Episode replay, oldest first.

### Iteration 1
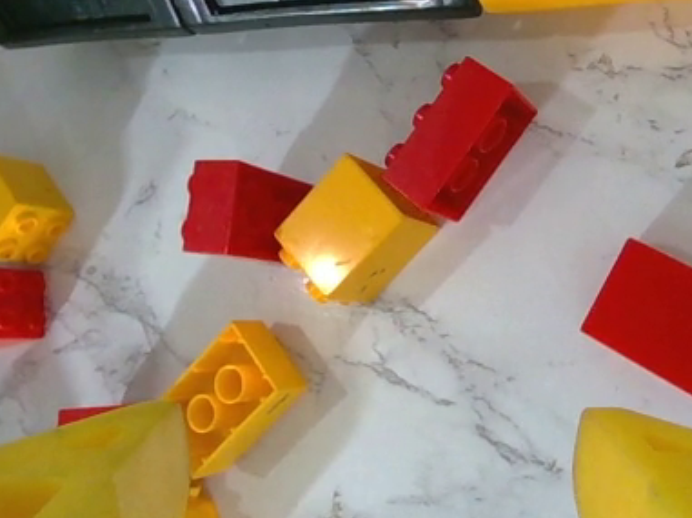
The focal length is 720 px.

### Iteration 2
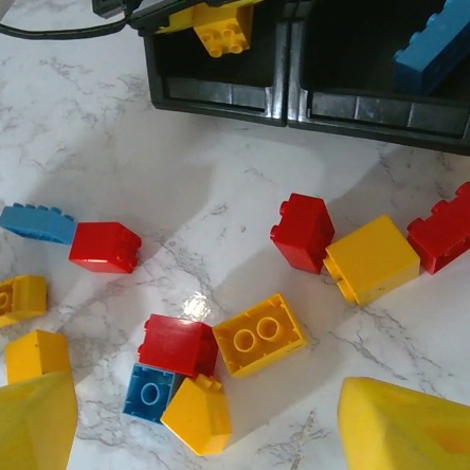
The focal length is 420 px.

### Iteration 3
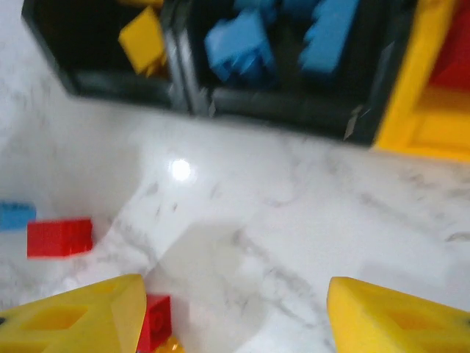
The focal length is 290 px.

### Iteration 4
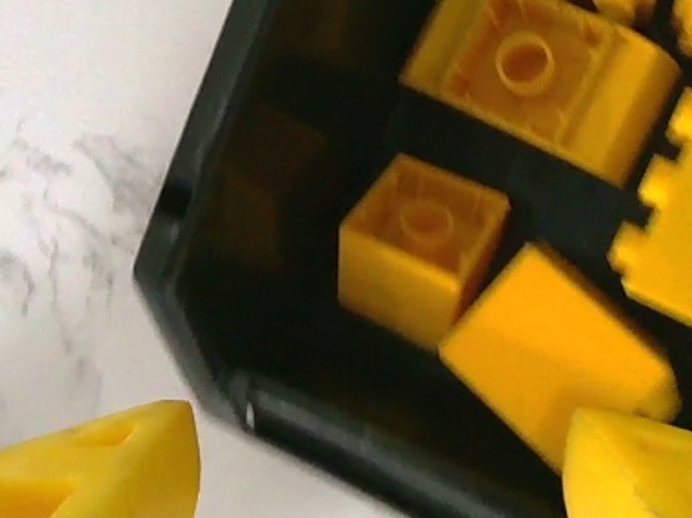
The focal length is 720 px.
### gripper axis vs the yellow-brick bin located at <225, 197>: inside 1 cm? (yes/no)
No

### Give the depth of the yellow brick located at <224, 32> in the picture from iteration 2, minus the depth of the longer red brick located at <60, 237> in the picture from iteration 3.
5.8 cm

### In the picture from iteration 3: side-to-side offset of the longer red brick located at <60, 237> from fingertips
14.4 cm left

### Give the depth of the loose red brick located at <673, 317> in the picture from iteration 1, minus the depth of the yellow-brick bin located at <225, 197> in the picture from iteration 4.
6.3 cm

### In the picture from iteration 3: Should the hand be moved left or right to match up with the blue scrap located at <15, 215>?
Left

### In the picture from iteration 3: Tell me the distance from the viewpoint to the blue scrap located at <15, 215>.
26.5 cm

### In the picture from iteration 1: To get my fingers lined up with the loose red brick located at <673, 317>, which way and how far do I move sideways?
8.1 cm right

